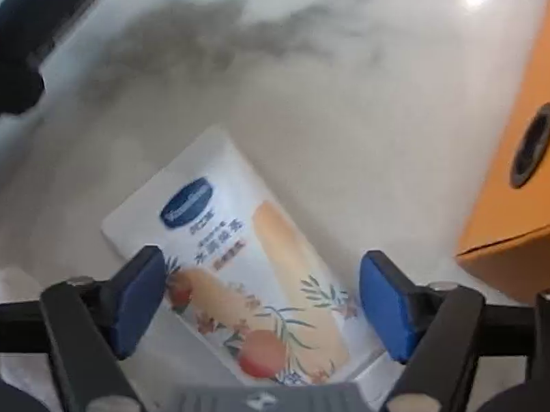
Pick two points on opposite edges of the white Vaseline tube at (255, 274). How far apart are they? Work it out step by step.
Real size: about 4.6 cm
Edge pixels: (196, 326), (303, 234)
Size in pixels = sqrt((303 - 196)^2 + (326 - 234)^2) = 141 px
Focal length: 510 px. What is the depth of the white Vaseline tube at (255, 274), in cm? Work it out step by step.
Depth = focal length * real size / size in pixels = 510 * 4.6 / 141 = 16.6 cm
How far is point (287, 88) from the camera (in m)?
0.183
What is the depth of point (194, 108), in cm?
18.4
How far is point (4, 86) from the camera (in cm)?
15.0
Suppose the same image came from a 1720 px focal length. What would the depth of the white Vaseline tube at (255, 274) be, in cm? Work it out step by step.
Depth = focal length * real size / size in pixels = 1720 * 4.6 / 141 = 56.1 cm
